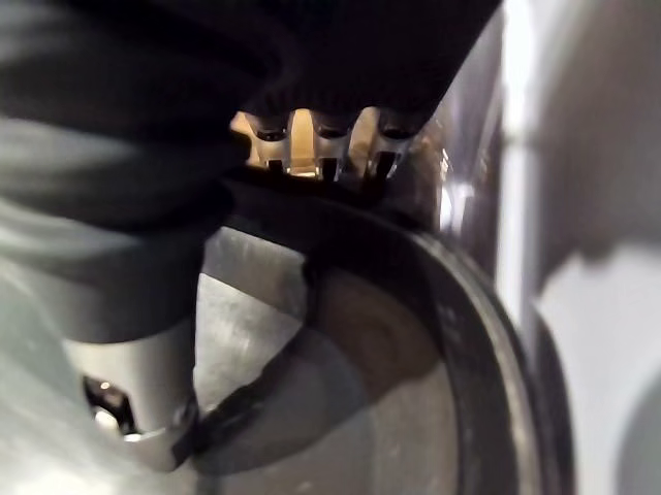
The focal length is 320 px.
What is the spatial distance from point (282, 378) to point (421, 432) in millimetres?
62

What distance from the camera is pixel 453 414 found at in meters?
0.126

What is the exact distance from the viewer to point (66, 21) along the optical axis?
0.036 m

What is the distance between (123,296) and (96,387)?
3.3 centimetres

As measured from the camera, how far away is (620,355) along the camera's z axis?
0.101m

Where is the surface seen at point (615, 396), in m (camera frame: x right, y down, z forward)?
(0.092, 0.041, 0.100)

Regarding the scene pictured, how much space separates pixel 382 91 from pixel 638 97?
0.095 metres

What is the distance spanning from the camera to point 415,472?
12.9 centimetres

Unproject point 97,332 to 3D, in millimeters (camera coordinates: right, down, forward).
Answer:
(-55, 17, 82)

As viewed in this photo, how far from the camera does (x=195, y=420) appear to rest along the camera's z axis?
0.356 feet

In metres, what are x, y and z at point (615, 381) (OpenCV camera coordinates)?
(0.093, 0.037, 0.101)

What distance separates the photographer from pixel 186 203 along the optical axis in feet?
0.200

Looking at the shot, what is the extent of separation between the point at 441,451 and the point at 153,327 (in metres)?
0.114

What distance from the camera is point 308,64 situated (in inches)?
2.78

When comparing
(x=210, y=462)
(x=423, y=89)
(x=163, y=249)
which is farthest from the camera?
(x=210, y=462)

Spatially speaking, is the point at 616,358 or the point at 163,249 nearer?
the point at 163,249

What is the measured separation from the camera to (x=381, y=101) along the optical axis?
8.9cm

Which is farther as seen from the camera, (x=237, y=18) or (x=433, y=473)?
(x=433, y=473)

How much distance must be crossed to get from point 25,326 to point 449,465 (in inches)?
7.65

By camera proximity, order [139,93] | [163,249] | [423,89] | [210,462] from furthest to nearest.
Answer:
[210,462], [423,89], [163,249], [139,93]

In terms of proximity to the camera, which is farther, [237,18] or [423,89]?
[423,89]

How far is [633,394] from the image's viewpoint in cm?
9.5

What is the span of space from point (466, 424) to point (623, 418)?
0.045m
